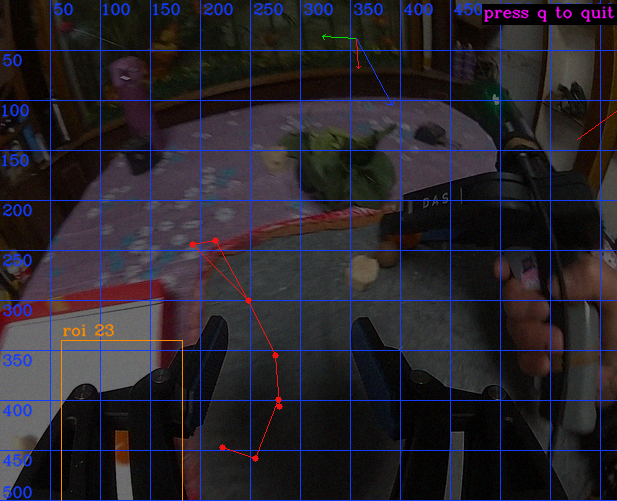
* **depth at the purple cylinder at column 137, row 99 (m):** 0.410
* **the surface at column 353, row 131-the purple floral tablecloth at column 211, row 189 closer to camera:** purple floral tablecloth at column 211, row 189
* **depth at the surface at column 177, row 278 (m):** 0.248
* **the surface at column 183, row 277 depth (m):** 0.248
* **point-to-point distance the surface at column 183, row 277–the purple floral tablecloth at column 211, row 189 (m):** 0.159
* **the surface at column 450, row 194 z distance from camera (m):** 0.137
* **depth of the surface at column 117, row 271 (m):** 0.259
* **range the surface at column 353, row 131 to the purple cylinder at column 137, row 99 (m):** 0.430
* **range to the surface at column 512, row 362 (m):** 0.159
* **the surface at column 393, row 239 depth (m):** 0.238
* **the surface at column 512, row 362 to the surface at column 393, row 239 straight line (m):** 0.149
